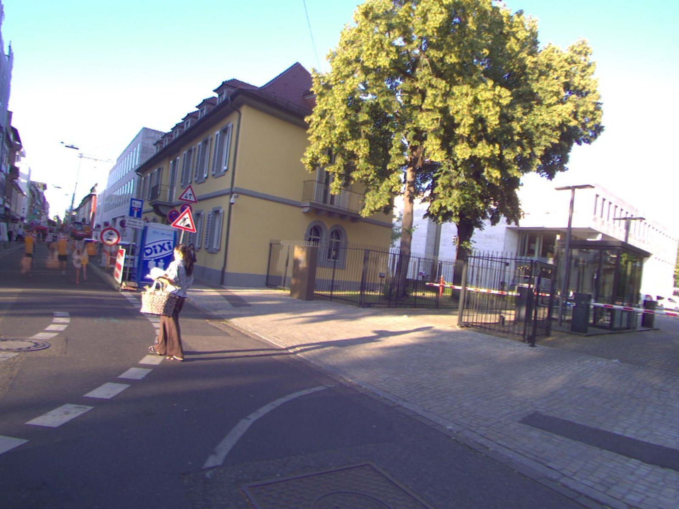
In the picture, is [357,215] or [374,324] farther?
[357,215]

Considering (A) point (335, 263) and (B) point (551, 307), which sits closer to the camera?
(B) point (551, 307)

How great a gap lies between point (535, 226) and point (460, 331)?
44.4m

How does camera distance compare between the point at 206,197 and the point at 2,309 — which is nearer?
the point at 2,309

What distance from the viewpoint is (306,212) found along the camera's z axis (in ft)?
66.7

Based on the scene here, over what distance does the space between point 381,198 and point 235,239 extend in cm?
646

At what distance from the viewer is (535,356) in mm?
8746

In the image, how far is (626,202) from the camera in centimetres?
5416

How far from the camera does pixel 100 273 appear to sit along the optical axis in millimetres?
19608

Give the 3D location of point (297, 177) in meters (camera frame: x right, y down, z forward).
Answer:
(-2.05, -3.58, 20.26)

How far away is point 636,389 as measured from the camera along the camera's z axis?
664 centimetres

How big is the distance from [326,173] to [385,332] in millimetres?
12825

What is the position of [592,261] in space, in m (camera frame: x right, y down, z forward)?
(25.35, 0.64, 41.85)

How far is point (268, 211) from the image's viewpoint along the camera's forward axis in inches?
756

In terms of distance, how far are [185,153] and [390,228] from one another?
13.2 m

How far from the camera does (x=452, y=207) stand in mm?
19651

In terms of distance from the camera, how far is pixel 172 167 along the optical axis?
29.3 metres

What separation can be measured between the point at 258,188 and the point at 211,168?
3801 millimetres

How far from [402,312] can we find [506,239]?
43.1 m

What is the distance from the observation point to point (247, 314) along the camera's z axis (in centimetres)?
1148

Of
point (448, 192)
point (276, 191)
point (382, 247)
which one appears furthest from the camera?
point (382, 247)

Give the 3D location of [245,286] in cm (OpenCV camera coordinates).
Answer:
(-415, 136, 1855)

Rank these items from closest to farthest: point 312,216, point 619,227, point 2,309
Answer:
1. point 2,309
2. point 312,216
3. point 619,227
